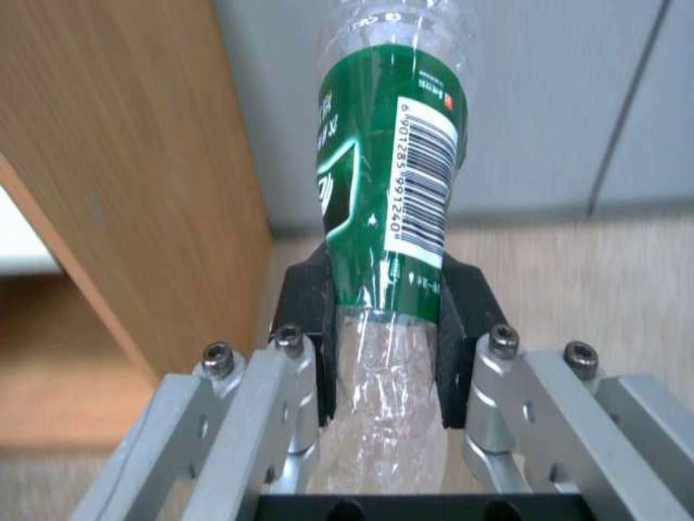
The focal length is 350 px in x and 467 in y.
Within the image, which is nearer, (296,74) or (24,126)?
(24,126)

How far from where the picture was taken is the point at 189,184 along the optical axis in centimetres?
37.5

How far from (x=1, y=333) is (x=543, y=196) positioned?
33.68 inches

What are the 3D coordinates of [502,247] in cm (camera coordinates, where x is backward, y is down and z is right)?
(-62.3, -1.6, 27.5)

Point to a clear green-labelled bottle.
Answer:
[390, 180]

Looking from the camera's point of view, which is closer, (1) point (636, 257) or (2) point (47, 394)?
(2) point (47, 394)

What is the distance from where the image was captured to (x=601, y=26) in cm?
42.6

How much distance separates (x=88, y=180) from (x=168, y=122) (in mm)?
107

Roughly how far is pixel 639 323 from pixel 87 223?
0.731m

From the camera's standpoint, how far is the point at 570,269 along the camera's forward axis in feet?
2.040

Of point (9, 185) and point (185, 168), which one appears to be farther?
point (185, 168)

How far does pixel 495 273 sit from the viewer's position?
608 mm

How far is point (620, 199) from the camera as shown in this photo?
1.872 ft

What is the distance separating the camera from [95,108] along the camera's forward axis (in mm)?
248

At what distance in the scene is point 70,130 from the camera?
22.9 centimetres

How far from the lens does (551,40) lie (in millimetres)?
438

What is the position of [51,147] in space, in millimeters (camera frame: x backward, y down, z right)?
(-217, -52, -186)

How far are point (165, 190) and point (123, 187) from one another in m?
0.055
